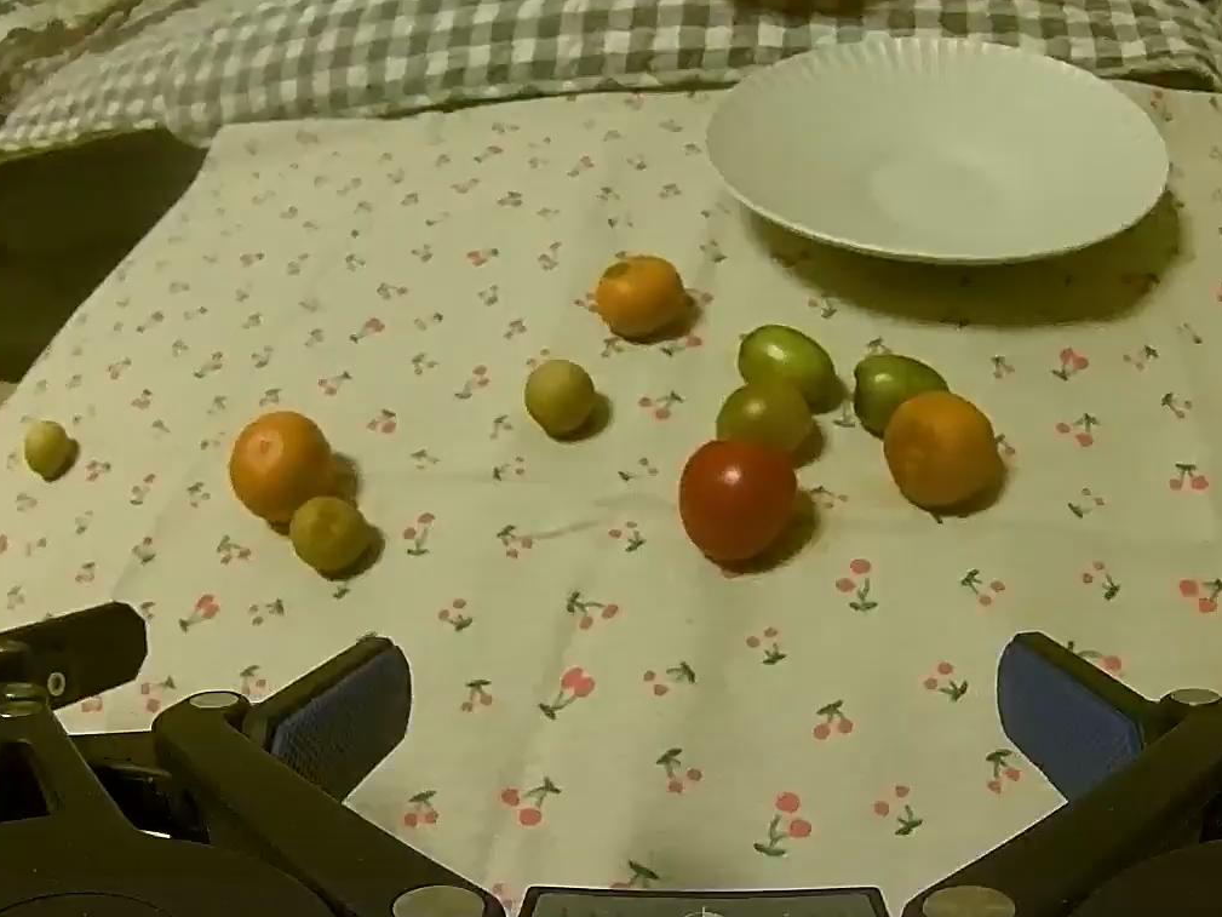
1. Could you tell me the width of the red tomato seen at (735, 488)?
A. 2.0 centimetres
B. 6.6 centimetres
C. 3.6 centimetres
C
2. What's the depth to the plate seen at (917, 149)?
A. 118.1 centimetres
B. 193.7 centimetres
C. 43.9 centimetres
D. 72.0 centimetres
C
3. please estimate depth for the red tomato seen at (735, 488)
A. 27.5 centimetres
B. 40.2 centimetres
A
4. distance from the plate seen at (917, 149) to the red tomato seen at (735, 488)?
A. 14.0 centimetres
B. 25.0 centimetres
B
